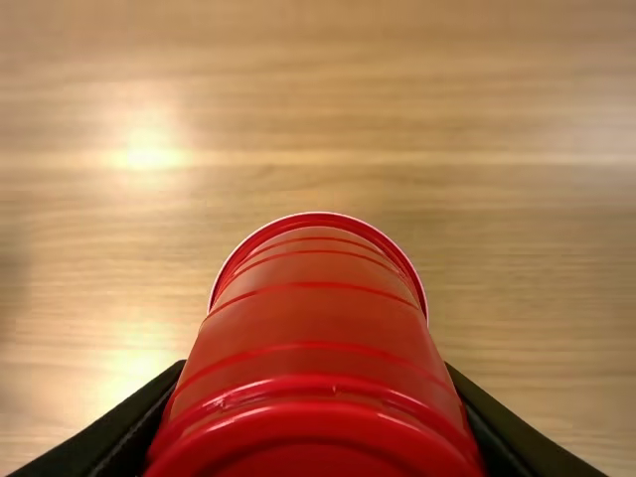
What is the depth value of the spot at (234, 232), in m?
0.283 meters
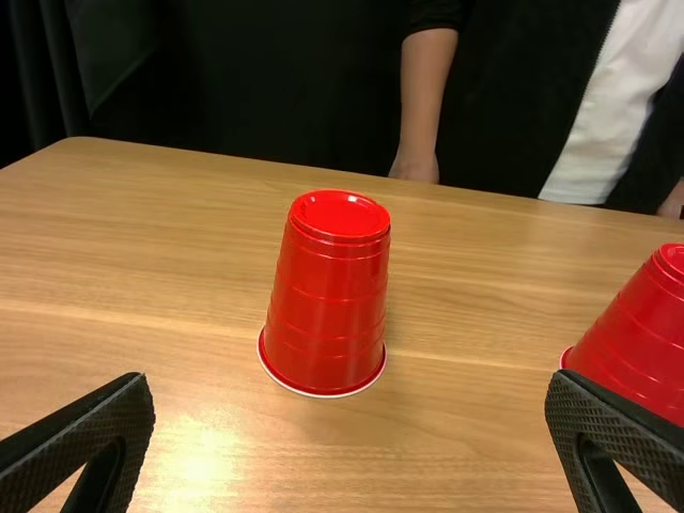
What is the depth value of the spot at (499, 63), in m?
0.573 meters
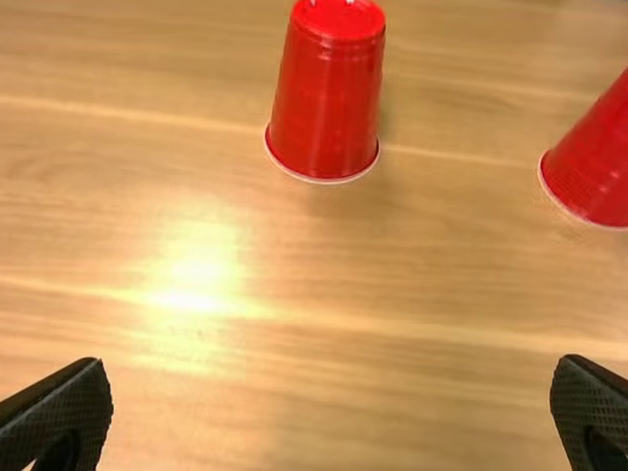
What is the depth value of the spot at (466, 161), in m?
0.392 meters
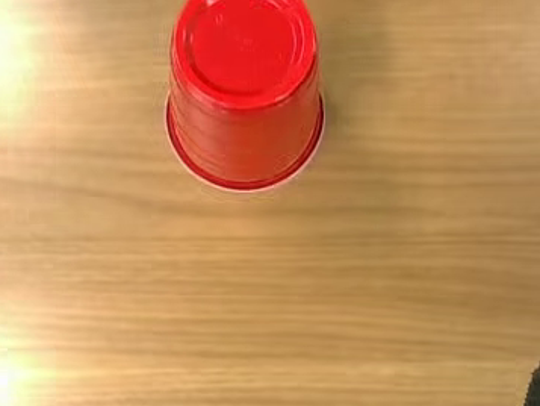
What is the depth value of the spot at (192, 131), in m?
0.294 meters
